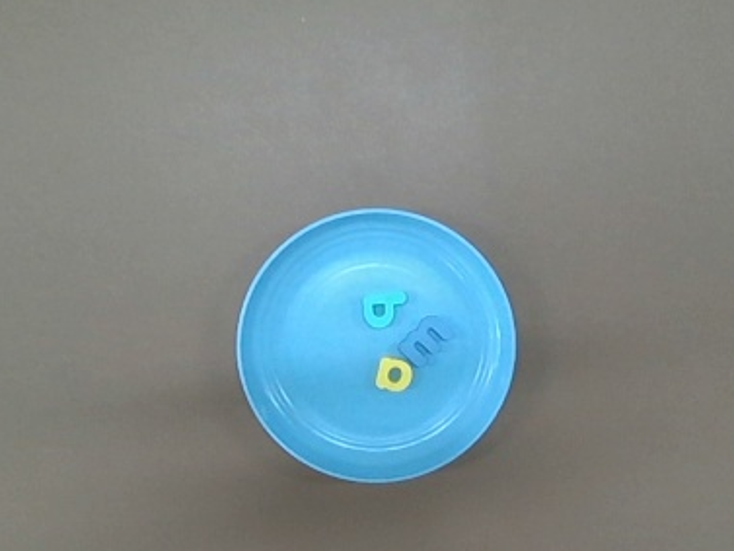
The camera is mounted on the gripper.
**Set the gripper width for the blue plate: how wide is it?**
About 0.196 m.

**Depth to the blue plate, please.**
0.551 m.

